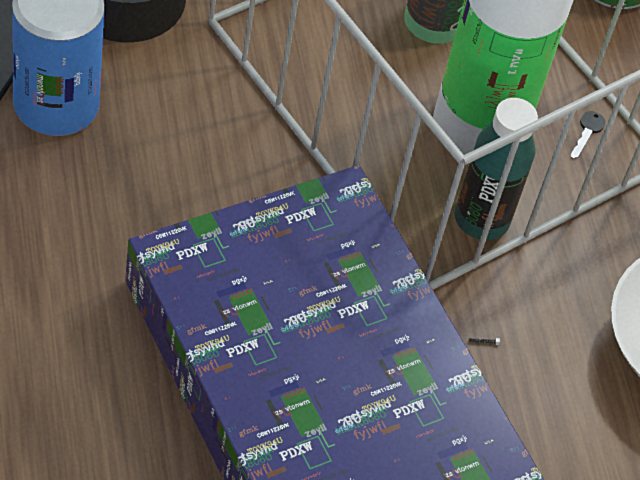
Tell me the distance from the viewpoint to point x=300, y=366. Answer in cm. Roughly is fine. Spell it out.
One hundred thirty-five centimetres

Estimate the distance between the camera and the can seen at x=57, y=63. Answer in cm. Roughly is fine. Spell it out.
One hundred forty-two centimetres

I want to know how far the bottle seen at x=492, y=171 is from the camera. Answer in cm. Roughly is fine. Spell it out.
One hundred forty-three centimetres

